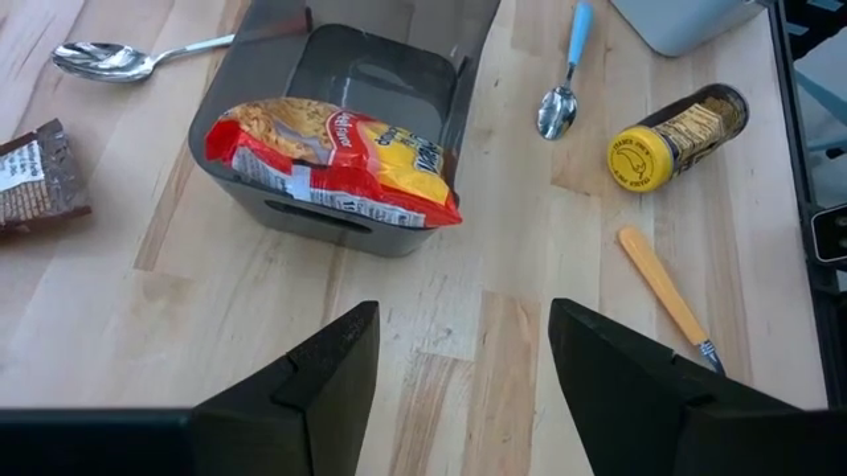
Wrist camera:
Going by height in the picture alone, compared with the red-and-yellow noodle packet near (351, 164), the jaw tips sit lower.
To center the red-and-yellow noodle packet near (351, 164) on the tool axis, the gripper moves 4.4 centimetres to the left and 2.3 centimetres up.
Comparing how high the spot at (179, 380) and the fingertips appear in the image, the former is lower.
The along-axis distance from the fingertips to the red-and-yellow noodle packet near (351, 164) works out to 9.2 centimetres.
